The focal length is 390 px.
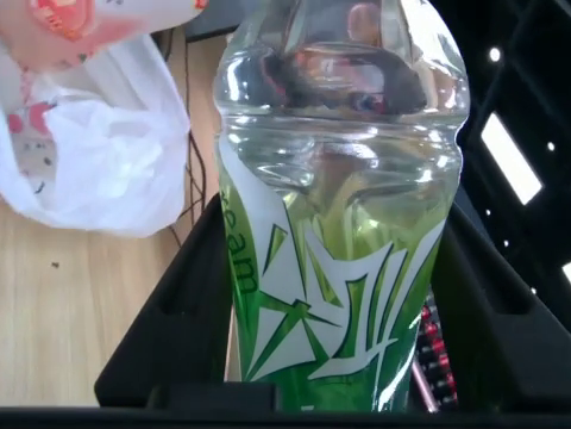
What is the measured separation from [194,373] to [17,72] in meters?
0.354

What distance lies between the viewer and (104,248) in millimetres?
354

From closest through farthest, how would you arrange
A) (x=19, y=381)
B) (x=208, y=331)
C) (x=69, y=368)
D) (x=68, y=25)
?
(x=208, y=331), (x=19, y=381), (x=69, y=368), (x=68, y=25)

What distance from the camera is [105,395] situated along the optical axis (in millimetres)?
65

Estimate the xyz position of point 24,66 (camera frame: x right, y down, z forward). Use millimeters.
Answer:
(-216, -123, 328)

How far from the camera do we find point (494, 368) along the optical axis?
73mm

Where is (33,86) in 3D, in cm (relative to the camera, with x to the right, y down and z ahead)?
(-21.0, -10.7, 33.1)

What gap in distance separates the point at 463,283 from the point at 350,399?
4.1 cm

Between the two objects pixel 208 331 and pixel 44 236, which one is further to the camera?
pixel 44 236

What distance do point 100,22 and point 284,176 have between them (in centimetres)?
31.2

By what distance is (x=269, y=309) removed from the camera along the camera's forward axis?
0.094 meters

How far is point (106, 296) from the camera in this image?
329mm

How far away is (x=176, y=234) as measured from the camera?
1.744 ft

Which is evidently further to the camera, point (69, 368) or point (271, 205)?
point (69, 368)

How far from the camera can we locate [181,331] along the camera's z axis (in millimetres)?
77

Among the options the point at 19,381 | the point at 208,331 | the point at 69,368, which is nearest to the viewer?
the point at 208,331

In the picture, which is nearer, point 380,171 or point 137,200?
point 380,171

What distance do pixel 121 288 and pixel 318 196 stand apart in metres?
0.320

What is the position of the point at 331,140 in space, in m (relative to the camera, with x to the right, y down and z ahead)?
(0.010, -0.016, 0.083)

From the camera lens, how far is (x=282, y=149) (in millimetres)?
84

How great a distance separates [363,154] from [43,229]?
281mm

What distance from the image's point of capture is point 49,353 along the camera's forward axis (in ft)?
0.813
